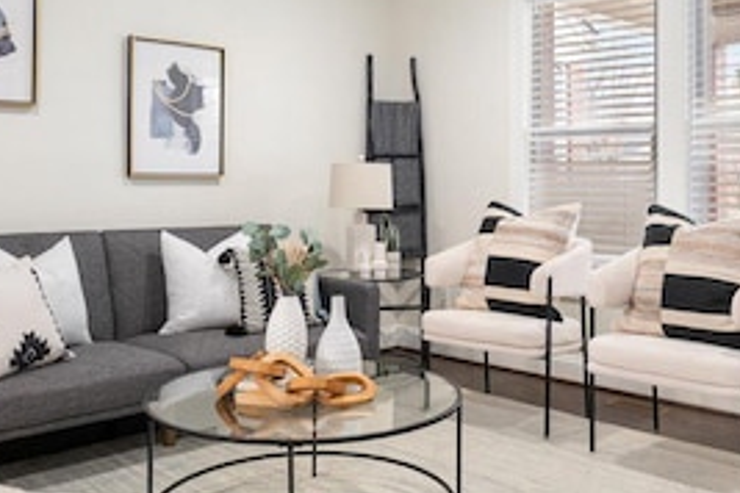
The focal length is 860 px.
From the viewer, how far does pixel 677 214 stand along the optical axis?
150 inches

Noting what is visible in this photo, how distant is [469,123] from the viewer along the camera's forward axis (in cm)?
500

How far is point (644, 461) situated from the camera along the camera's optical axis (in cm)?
336

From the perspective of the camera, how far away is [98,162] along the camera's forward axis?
409 cm

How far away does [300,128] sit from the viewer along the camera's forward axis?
494 cm

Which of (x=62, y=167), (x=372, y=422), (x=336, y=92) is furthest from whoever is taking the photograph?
(x=336, y=92)

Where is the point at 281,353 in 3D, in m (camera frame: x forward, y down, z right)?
(2.76, 0.32, -0.27)

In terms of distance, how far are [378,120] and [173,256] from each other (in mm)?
1754

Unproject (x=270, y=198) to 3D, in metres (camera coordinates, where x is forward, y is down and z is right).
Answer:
(4.81, -0.28, -0.55)

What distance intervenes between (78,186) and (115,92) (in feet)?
1.58

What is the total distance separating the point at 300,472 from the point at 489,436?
86cm

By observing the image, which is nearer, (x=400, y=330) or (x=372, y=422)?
(x=372, y=422)

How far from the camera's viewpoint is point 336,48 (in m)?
5.10

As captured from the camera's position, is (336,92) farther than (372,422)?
Yes

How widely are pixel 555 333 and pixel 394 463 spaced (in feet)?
2.97

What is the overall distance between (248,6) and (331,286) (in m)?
1.66

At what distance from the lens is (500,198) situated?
16.0ft

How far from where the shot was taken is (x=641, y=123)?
4241mm

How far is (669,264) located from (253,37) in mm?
2533

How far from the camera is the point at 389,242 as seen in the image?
16.1 ft

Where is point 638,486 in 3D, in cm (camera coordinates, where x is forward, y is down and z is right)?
(311, 83, 95)

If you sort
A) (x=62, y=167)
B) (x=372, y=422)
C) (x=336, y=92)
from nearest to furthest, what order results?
(x=372, y=422), (x=62, y=167), (x=336, y=92)
